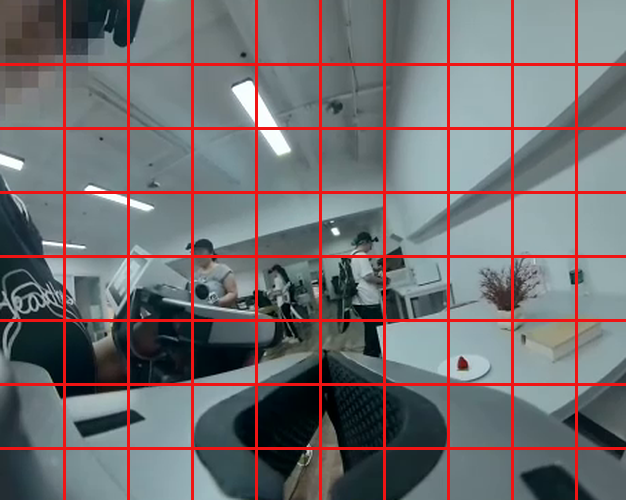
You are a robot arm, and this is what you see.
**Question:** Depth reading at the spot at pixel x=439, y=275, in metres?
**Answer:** 2.31 metres

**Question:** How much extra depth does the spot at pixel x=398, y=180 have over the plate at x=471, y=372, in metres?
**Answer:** 2.39 metres

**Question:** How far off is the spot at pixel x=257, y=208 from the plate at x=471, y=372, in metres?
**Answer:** 3.90 metres

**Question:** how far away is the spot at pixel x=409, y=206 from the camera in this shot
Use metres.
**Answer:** 2.62 metres

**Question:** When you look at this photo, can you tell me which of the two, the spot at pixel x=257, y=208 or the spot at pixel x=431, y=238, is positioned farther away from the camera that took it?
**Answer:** the spot at pixel x=257, y=208

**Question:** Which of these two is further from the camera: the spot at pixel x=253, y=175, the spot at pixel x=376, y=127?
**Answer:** the spot at pixel x=253, y=175

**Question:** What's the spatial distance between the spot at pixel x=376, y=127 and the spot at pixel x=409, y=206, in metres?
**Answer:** 1.27 metres

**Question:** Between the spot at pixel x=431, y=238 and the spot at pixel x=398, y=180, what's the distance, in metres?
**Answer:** 0.99 metres

